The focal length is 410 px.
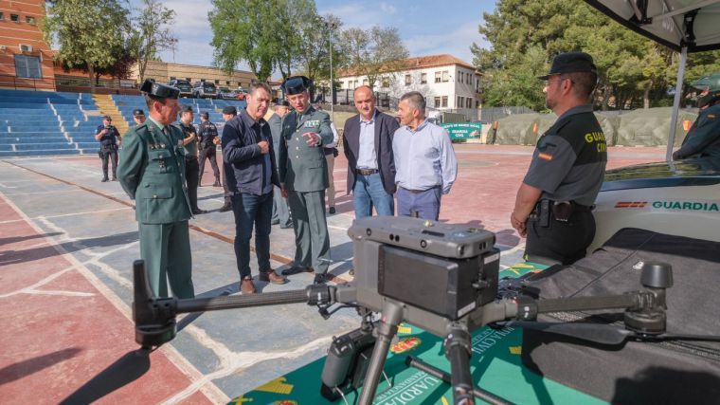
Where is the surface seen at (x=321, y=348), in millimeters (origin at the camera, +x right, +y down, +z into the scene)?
(-279, 1060, 3002)

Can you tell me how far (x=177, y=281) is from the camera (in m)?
3.49

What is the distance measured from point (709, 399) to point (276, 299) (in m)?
1.87

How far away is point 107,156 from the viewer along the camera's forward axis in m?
12.5

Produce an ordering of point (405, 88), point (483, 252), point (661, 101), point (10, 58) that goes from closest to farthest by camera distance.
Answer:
1. point (483, 252)
2. point (10, 58)
3. point (661, 101)
4. point (405, 88)

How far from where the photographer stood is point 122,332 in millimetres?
3328

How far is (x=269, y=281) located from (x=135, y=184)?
1742 mm

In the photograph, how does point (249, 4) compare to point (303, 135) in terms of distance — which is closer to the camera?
point (303, 135)

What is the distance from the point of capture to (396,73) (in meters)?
66.5

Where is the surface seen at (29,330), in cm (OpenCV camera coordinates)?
(-268, 104, 336)

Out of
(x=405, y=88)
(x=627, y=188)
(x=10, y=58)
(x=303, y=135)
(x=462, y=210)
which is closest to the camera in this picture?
(x=627, y=188)

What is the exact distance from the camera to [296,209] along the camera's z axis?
4.55 meters

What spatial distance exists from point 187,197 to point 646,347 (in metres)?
3.25

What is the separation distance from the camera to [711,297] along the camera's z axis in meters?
2.12

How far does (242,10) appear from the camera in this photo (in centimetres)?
5519

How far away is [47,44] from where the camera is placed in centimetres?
3703

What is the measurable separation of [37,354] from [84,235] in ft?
12.9

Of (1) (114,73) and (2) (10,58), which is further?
(1) (114,73)

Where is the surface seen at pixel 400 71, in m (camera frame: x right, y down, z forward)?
(5.94, -19.28, 60.97)

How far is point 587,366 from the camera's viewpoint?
2.06 metres

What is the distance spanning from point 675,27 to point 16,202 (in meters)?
12.5

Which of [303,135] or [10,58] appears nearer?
[303,135]

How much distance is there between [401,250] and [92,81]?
156ft
